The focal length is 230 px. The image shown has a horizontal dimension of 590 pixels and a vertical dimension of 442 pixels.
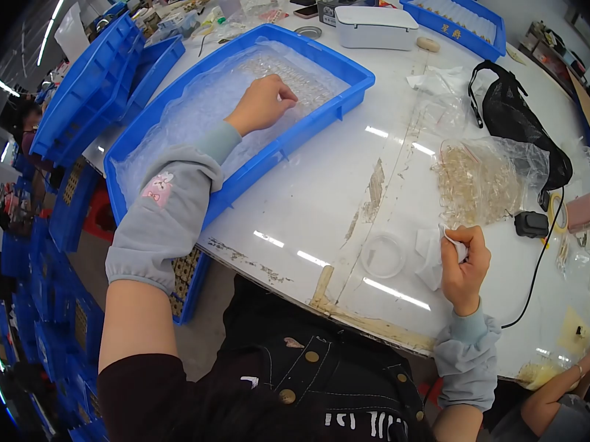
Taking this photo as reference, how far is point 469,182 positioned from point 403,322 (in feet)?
0.894

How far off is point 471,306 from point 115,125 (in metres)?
0.960

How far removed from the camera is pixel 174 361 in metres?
0.160

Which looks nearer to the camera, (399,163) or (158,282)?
(158,282)

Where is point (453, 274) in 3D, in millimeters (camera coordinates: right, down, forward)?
(192, 64, 221)

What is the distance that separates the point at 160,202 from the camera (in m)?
0.242

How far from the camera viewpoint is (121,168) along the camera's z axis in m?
0.443

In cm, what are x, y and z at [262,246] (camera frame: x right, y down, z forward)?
(-5.4, 4.2, 36.6)

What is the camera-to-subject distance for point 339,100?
32.1 cm

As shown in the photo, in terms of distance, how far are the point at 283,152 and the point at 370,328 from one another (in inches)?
12.14

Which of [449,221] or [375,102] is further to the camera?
[375,102]

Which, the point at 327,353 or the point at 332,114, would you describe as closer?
the point at 327,353

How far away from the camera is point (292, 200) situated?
375mm

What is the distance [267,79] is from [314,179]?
0.606 feet

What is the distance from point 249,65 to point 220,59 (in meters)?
0.080

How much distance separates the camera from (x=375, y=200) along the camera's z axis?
349mm

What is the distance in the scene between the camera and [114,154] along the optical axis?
429 mm

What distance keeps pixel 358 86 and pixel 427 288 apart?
1.160 ft

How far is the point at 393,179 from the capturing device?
349mm

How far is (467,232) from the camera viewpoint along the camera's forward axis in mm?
214

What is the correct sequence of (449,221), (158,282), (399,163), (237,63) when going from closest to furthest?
(158,282)
(449,221)
(399,163)
(237,63)

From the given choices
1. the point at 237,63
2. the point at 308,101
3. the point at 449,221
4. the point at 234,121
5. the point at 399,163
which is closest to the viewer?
the point at 234,121

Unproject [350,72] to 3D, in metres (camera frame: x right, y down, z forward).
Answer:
(0.100, -0.281, 0.351)
